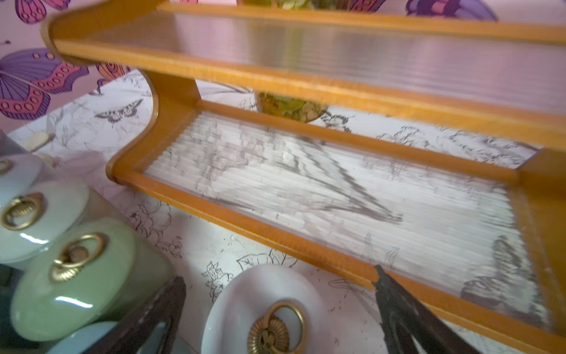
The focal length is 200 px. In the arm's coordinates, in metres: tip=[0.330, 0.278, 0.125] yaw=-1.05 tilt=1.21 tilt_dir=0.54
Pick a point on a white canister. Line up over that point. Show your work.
White canister: pixel (233, 306)
Where the gripper would land: (281, 301)
Offset right in the image ~ -0.029 m
Offset up in the image ~ -0.002 m
Image right, in the arm's axes = (cos(yaw), sin(yaw)) = (cos(-1.05), sin(-1.05)) = (0.498, -0.867)
Image up, in the arm's axes = (-sin(yaw), cos(yaw)) = (0.867, 0.498)
Move = offset right * image right + offset up * image up = -0.029 * (0.498, -0.867) + (-0.002) * (0.867, 0.498) = (-0.016, 0.024) m
Goal = tip + move = (0.330, 0.278) + (-0.016, 0.024) = (0.314, 0.302) m
Distance to move = sqrt((-0.016)**2 + 0.024**2) = 0.029 m
Already lined up (within 0.02 m)? 0.029 >= 0.02, so no
